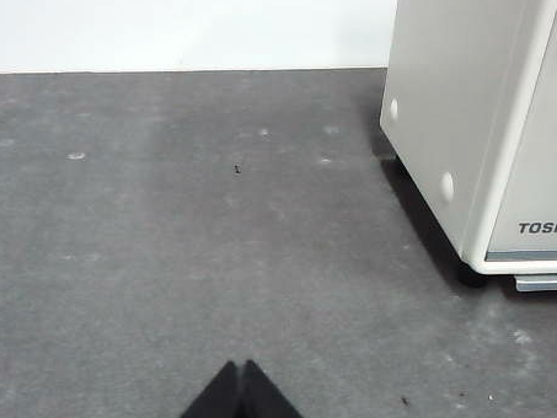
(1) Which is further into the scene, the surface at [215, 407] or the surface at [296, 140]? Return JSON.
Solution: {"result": "surface at [296, 140]"}
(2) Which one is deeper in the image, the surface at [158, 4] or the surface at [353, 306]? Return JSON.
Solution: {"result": "surface at [158, 4]"}
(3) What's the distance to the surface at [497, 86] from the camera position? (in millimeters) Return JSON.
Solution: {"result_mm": 281}
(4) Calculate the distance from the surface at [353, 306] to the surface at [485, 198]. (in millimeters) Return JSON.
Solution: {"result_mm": 93}
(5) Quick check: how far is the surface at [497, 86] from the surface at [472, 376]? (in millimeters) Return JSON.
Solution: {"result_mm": 143}
